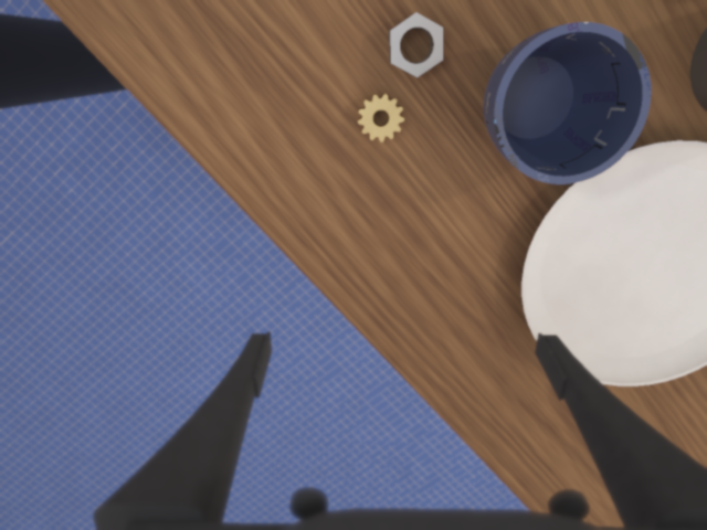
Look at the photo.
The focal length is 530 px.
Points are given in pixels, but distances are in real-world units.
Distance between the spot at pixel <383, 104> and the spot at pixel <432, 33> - 4cm
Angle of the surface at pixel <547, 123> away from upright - 90°
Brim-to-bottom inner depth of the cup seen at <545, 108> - 5cm
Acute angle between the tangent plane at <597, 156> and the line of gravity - 3°
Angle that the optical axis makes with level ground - 69°
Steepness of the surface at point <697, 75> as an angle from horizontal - 87°
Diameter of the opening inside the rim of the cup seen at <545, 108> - 6cm
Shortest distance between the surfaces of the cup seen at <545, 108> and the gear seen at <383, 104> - 4cm
